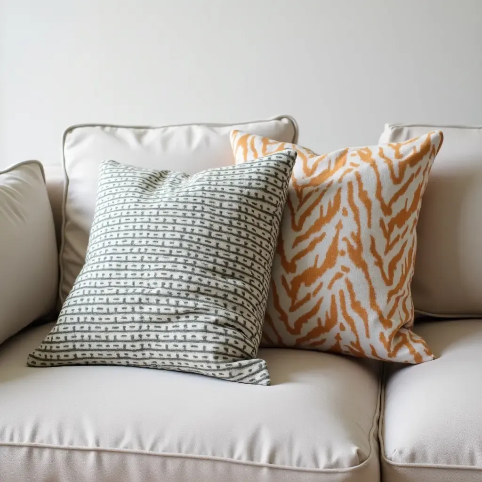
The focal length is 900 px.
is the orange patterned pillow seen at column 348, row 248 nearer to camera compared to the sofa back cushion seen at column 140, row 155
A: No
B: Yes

B

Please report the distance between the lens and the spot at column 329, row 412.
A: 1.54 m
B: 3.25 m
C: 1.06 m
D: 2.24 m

A

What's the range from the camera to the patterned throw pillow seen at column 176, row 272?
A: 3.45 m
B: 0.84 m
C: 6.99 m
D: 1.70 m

D

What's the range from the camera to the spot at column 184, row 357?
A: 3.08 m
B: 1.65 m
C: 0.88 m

B

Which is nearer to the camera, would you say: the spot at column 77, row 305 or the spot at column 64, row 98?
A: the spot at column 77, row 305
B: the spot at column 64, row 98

A

